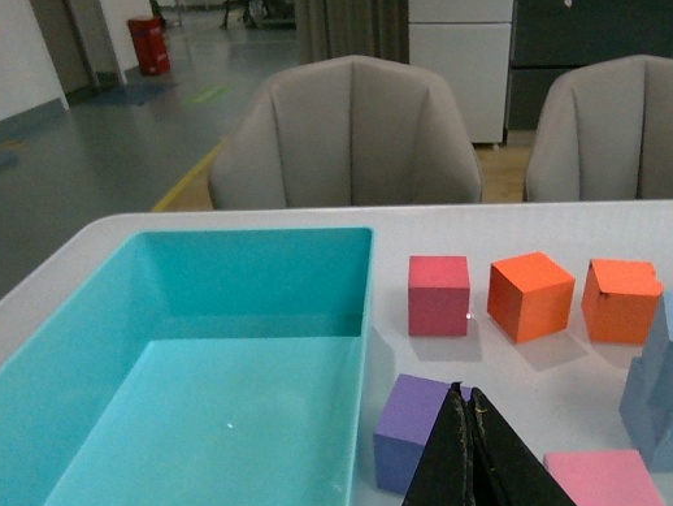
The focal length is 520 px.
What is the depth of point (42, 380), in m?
0.368
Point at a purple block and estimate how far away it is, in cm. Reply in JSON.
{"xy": [416, 432], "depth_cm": 33.9}
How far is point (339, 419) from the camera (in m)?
0.431
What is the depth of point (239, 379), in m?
0.473
